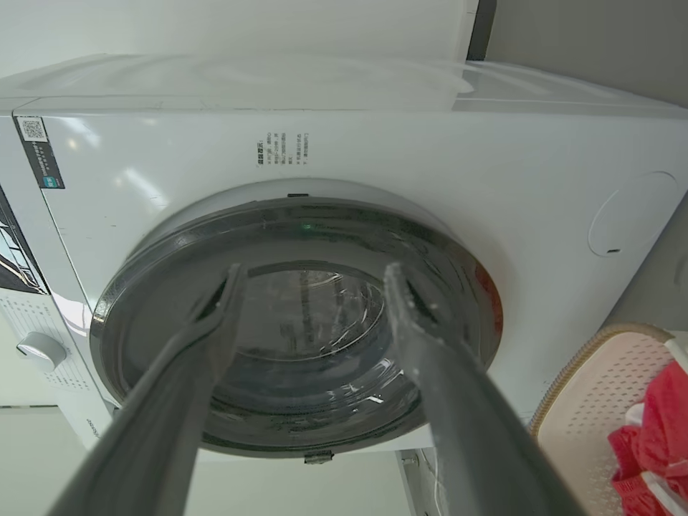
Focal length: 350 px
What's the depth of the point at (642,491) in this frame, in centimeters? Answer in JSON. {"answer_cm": 46.0}
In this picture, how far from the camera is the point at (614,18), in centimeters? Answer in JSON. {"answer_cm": 52.0}
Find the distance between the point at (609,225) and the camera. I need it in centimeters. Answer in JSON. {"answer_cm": 45.4}
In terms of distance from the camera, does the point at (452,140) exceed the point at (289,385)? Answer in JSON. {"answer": false}
